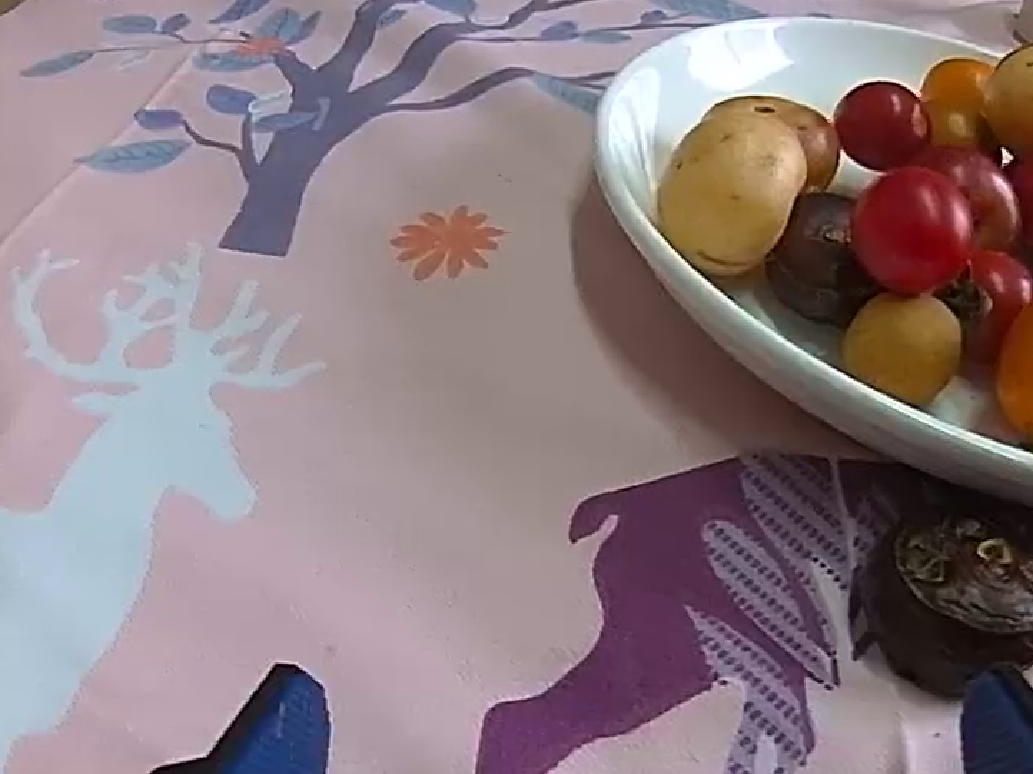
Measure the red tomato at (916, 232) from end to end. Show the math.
True size: about 2.8 cm
Opposite edges: (876, 182), (952, 277)
Size in pixels = sqrt((952 - 876)^2 + (277 - 182)^2) = 122 px
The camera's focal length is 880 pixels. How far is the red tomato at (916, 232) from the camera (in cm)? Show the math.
Depth = focal length * true size / size in pixels = 880 * 2.8 / 122 = 20.2 cm
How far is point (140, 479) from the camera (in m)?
0.180
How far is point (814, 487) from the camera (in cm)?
19.7
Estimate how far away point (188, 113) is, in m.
0.307
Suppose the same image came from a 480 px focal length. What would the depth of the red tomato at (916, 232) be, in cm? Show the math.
Depth = focal length * true size / size in pixels = 480 * 2.8 / 122 = 11.0 cm
